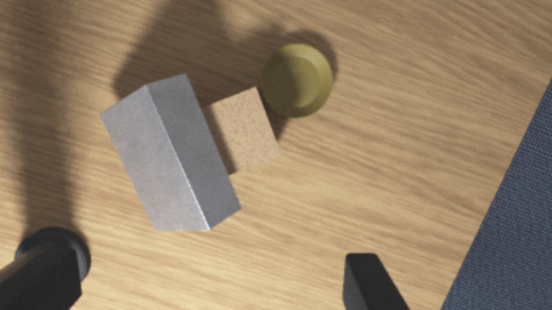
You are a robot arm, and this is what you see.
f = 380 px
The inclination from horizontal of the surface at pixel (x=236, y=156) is 0°.
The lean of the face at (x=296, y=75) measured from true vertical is 90°.
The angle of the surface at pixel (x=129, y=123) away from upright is 43°.
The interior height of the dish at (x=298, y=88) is 1.2 centimeters.
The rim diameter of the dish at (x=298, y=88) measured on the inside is 8.6 centimeters.
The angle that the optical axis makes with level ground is 81°.
